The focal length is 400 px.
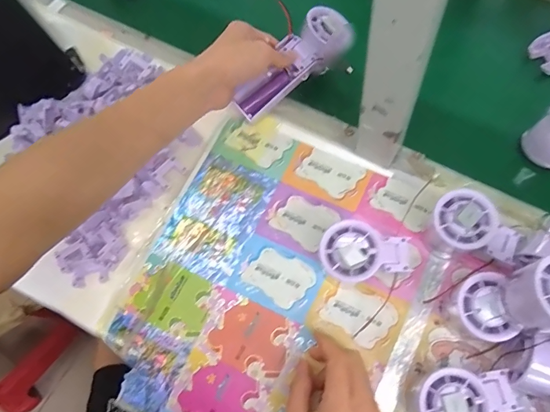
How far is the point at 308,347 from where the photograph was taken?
39.2cm

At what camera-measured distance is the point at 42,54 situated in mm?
493

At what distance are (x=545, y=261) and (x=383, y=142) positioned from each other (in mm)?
180

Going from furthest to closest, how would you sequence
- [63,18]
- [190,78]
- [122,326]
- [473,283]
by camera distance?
1. [63,18]
2. [122,326]
3. [190,78]
4. [473,283]

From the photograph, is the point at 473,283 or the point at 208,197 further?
the point at 208,197

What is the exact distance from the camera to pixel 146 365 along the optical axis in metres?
0.41

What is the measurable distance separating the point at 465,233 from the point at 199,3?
565 millimetres

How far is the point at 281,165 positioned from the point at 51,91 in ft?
1.00

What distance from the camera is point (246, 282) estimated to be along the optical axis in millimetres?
423

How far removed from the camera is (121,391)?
1.354ft

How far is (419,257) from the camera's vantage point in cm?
40.9

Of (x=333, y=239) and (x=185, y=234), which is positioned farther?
(x=185, y=234)

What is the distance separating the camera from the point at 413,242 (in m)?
0.42

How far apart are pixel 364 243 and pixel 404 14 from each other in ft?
0.63

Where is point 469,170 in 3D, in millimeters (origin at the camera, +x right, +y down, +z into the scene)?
(246, -44, 490)

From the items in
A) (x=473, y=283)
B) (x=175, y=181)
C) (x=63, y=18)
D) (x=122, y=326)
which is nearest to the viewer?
(x=473, y=283)

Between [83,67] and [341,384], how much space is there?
0.49 m

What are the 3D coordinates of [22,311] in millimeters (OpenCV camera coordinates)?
(-445, 190, 736)

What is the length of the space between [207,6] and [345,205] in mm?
451

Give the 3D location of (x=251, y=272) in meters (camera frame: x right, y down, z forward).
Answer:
(-0.024, 0.072, 0.425)

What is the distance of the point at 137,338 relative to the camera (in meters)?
0.42

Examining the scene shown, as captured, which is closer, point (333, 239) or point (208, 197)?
point (333, 239)

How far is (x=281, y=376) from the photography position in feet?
1.26
